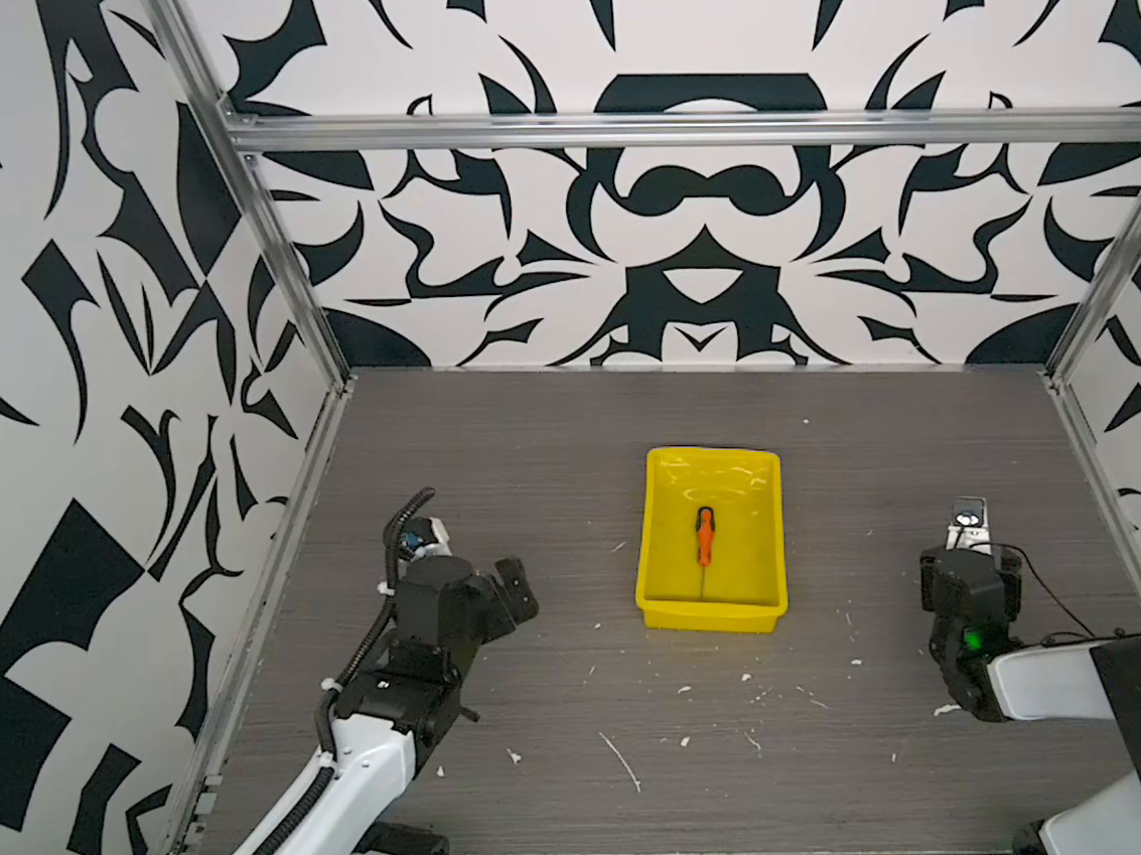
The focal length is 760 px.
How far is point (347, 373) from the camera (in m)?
1.271
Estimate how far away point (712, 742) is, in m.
0.864
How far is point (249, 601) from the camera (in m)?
1.034
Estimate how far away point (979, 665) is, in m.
0.704
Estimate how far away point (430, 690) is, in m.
0.614
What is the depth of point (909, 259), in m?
1.141
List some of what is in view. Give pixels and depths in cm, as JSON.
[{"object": "orange black screwdriver", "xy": [706, 520], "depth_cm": 102.6}, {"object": "yellow plastic bin", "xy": [741, 587], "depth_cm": 99.1}]
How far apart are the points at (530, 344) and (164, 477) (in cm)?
55.1
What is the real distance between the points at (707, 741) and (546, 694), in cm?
19.5
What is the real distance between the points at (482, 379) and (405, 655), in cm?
67.7
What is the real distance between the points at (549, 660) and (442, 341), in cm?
57.4
